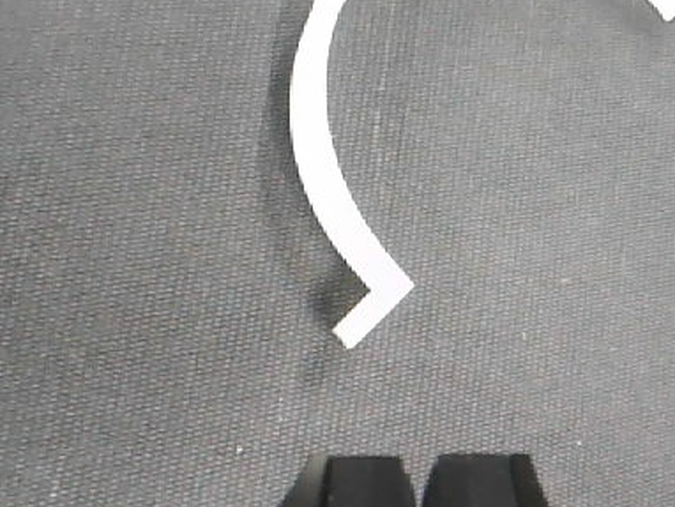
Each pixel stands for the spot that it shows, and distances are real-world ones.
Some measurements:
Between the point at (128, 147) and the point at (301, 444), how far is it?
~9.9cm

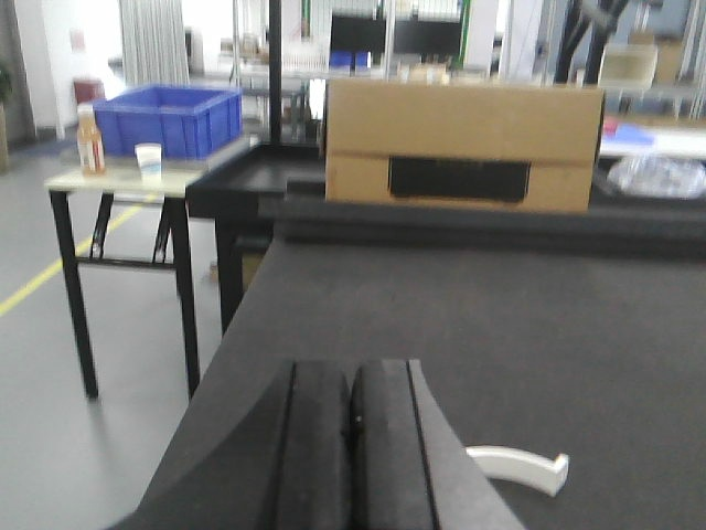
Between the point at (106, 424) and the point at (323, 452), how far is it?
~171.4cm

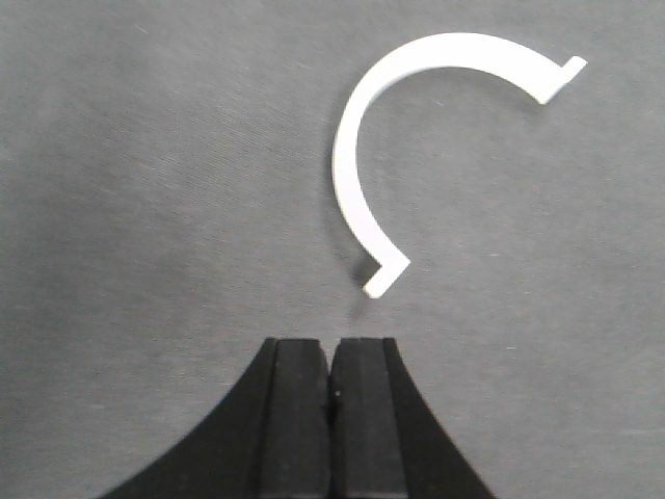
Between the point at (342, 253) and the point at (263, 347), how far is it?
~18.0cm

